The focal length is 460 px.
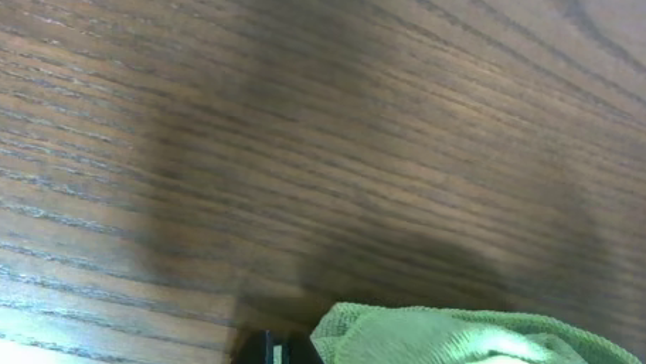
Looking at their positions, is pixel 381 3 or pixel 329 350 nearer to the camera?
pixel 329 350

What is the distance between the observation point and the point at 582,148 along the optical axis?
0.238m

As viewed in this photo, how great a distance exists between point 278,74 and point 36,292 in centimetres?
11.5

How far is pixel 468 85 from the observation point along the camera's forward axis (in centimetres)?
21.2

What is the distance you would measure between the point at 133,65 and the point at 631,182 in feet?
0.805

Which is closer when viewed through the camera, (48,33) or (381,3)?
(48,33)

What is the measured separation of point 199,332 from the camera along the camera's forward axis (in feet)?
0.534

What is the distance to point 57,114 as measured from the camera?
14.5 cm

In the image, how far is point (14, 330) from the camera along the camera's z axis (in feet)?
0.455

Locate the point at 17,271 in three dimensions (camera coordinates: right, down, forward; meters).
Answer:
(-0.100, 0.029, 0.140)

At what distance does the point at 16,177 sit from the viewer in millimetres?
140

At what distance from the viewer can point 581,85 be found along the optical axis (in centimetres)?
23.9

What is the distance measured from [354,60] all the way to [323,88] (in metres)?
0.019

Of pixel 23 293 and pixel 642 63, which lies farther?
pixel 642 63

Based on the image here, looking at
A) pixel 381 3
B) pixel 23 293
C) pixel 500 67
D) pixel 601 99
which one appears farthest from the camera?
pixel 601 99

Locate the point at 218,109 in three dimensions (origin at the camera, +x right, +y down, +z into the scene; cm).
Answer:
(-3.9, -2.7, 16.7)

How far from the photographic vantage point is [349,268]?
0.614 feet

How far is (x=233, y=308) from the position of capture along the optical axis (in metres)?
0.168

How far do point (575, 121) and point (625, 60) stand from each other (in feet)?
0.154

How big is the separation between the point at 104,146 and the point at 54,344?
0.226 ft

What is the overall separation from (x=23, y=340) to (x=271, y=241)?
0.298 feet

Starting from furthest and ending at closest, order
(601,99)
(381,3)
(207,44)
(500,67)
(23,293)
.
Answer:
(601,99)
(500,67)
(381,3)
(207,44)
(23,293)

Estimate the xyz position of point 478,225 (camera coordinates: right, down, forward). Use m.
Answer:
(0.068, 0.020, 0.213)
